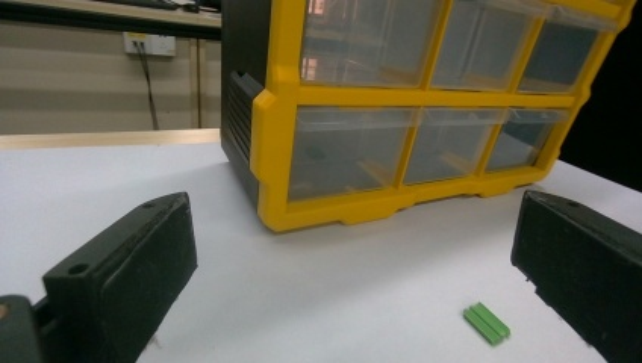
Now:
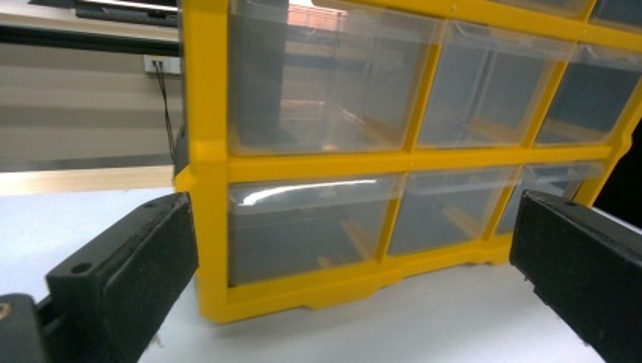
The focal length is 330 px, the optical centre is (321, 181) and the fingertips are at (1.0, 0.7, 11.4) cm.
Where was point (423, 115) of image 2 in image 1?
[436, 59]
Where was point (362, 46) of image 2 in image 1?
out of view
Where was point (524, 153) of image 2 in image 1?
[509, 97]
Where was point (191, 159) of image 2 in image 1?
[268, 83]
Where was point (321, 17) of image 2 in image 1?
out of view
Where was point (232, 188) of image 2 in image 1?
[298, 109]
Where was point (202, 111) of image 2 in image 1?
[284, 39]
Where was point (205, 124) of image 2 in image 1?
[285, 52]
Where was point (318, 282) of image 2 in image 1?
[352, 200]
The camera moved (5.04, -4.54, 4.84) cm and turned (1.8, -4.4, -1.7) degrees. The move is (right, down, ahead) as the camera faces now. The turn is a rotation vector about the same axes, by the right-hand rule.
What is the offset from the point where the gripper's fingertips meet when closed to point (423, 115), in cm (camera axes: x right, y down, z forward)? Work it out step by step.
In image 1: (436, 59)
Lens distortion: small
Without the rotation = (436, 59) rotated by (-1.8, 4.4, 1.7) degrees = (467, 71)
Shift in x = 467 - 423 = 44 px
Pixels from centre = 467 - 321 = 146 px
Depth = (focal length · move right - pixels from centre · move ahead) / shift = (330 · 5.04 - 146 · 4.84) / 44 = (1663.2 - 706.64) / 44 = 956.56 / 44 = 21.7 cm
Right of the camera = (x - centre x) · depth / focal length = (423 - 321) · 21.7 / 330 = 6.7 cm
Down from the camera = (y - centre y) · depth / focal length = (115 - 181) · 21.7 / 330 = -4.3 cm
Offset = (right, down, depth) - fingertips = (6.7, -4.3, 21.7) - (1.0, 0.7, 11.4) = (5.7, -5.0, 10.3) cm
Between the fingers? no
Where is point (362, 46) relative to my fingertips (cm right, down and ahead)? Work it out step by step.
In image 1: out of view, so can't triangulate
Estimated depth ≈ 17.3 cm
Right of the camera = (x - centre x) · depth / focal length = (362 - 321) · 17.3 / 330 = 2.1 cm
Down from the camera = (y - centre y) · depth / focal length = (46 - 181) · 17.3 / 330 = -7.1 cm
Offset = (right, down, depth) - fingertips = (2.1, -7.1, 17.3) - (1.0, 0.7, 11.4) = (1.1, -7.8, 5.9) cm
Between the fingers? no
